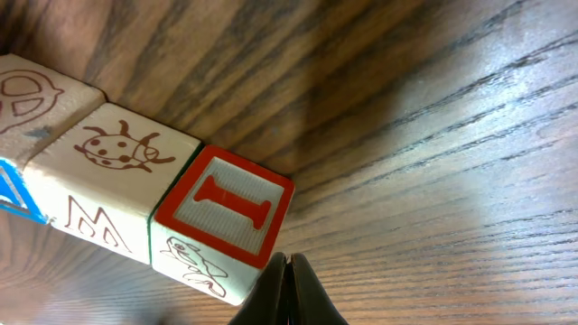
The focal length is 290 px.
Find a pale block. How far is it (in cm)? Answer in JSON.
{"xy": [99, 177], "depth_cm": 7.1}
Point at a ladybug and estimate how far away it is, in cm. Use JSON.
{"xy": [115, 152], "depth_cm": 7.6}
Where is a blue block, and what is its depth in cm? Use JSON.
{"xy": [16, 201], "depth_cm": 7.9}
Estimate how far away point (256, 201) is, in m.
0.082
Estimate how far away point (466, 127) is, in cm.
6.6
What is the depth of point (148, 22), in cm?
6.7
